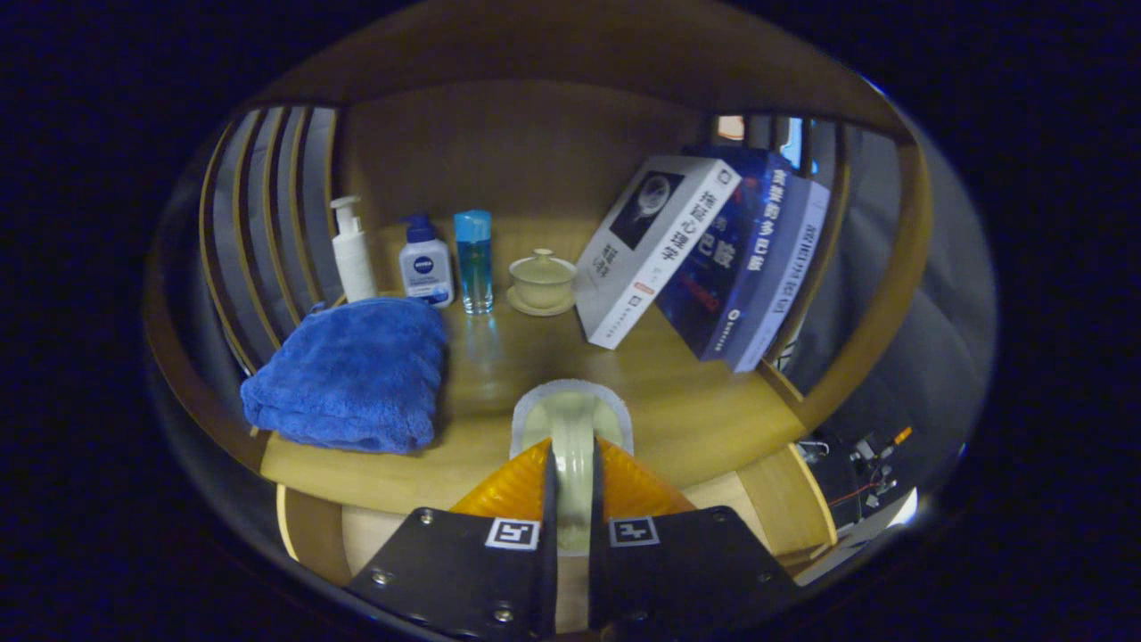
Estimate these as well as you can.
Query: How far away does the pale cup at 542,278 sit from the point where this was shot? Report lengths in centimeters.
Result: 31.3 centimeters
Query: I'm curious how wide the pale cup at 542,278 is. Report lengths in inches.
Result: 2.8 inches
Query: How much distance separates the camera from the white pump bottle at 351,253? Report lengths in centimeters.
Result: 25.1 centimeters
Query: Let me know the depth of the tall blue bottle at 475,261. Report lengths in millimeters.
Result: 303 millimeters
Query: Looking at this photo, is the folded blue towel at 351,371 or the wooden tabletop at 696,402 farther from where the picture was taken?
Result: the wooden tabletop
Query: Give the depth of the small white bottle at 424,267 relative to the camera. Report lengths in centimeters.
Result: 30.6 centimeters
